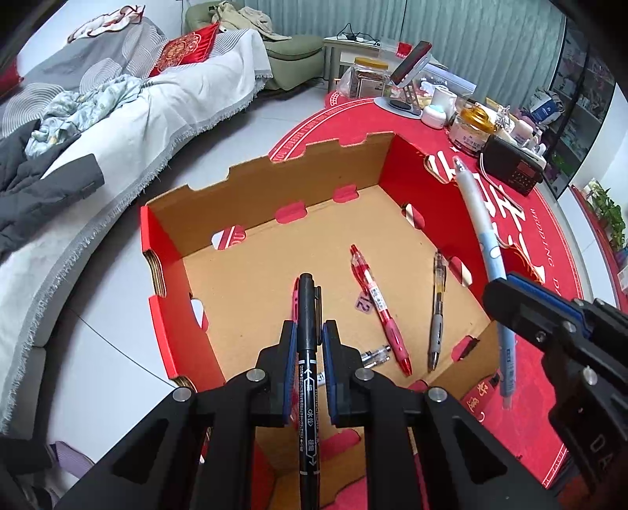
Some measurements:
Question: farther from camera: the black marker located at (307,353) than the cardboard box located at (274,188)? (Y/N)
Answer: N

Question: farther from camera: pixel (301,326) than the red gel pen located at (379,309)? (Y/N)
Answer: N

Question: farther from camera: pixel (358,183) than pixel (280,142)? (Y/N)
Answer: N

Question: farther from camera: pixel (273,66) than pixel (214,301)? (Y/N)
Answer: Y

